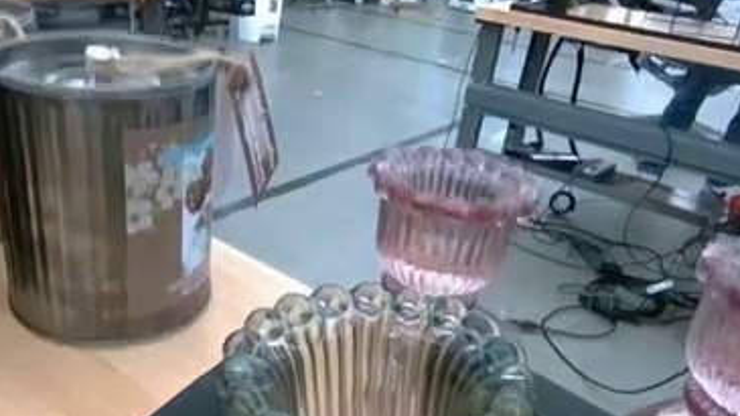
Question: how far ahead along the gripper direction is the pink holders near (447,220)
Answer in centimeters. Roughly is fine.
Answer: About 5 centimeters.

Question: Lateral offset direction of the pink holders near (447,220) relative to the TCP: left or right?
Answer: My answer: right.

